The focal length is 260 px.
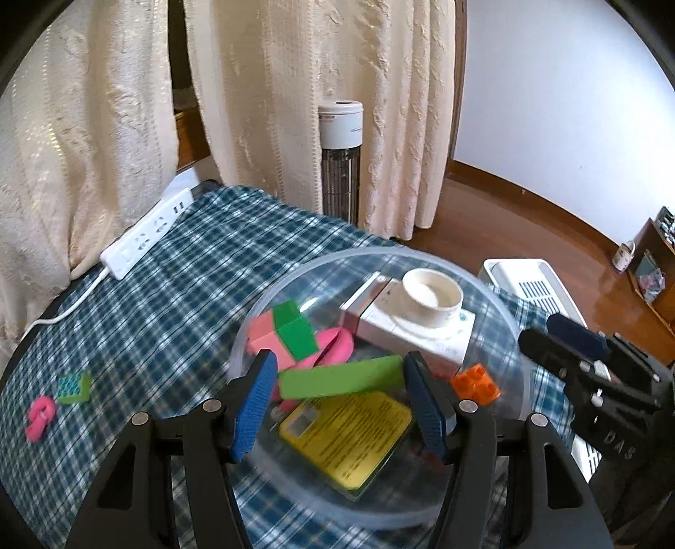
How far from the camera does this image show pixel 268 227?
0.330 m

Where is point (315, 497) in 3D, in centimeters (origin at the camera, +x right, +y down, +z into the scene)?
(-1.3, 11.8, 10.9)

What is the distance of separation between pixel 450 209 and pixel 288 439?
1.936m

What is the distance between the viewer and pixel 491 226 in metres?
1.613

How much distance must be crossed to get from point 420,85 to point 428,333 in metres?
1.055

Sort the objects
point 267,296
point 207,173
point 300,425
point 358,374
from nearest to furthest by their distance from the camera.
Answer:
1. point 358,374
2. point 300,425
3. point 267,296
4. point 207,173

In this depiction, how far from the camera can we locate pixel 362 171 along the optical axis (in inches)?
31.13

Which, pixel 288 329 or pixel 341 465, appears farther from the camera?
pixel 288 329

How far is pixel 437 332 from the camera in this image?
0.591 ft

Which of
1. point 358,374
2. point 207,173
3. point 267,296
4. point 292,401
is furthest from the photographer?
point 207,173

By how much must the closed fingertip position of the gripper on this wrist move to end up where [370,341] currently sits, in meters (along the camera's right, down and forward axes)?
(0.025, 0.008, 0.067)

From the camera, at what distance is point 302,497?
109 millimetres

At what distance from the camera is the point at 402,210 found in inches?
48.99

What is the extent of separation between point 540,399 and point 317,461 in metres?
0.190

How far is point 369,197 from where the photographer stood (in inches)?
33.30

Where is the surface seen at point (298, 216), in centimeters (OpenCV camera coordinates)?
(-5.4, -9.4, 34.2)

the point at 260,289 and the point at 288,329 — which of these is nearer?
the point at 288,329

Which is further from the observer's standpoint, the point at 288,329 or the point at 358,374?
the point at 288,329

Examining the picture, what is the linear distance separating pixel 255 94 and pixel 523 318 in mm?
527

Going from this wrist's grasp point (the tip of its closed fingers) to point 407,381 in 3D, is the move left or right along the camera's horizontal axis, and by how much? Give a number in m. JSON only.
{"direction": "right", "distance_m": 0.031}

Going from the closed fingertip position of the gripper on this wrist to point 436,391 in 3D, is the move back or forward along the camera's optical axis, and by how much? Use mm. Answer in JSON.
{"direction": "back", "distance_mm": 48}

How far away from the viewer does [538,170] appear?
1.643 metres

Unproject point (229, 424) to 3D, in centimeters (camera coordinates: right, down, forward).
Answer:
(-3.3, 4.2, 6.6)

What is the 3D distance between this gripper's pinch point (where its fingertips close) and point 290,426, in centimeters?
5.4

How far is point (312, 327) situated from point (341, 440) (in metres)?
0.112

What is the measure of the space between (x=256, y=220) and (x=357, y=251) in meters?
0.177

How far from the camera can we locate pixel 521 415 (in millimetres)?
128
